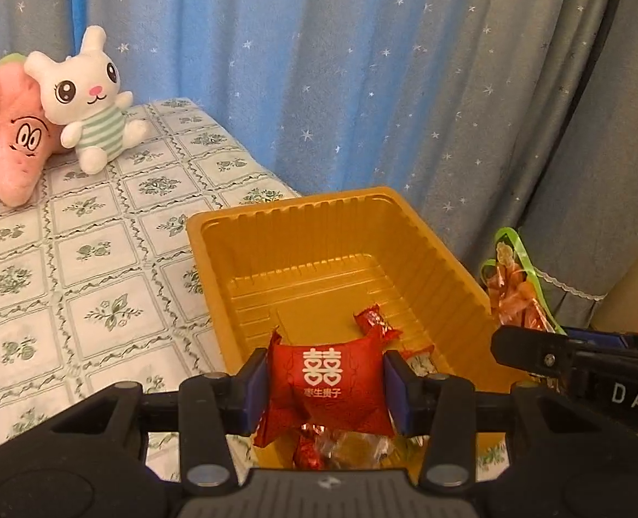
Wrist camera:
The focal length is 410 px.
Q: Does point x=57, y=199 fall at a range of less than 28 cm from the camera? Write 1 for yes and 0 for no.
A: 0
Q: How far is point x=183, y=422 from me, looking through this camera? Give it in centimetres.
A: Around 7.8 cm.
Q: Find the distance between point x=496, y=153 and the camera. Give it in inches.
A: About 39.7 in.
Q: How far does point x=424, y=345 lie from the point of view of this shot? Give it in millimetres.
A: Close to 358 mm.
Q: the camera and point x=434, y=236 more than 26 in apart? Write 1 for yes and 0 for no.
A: 0
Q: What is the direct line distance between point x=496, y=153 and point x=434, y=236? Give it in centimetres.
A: ~78.6 cm
